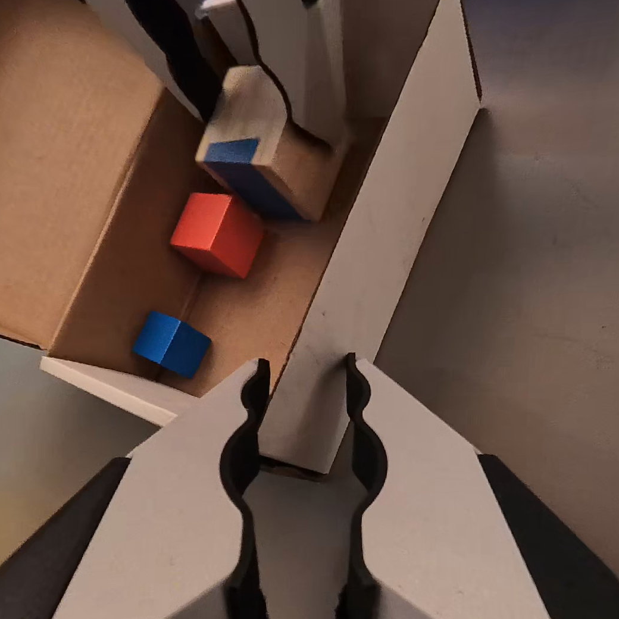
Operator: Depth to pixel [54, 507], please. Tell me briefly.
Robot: Pixel [54, 507] sits about 22.3 centimeters away.
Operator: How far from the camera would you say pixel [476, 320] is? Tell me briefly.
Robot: The camera is 16.1 centimeters from pixel [476, 320].
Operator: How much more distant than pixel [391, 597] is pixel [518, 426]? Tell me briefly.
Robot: About 7.7 centimeters.
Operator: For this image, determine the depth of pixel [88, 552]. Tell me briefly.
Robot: Depth: 6.9 centimeters.
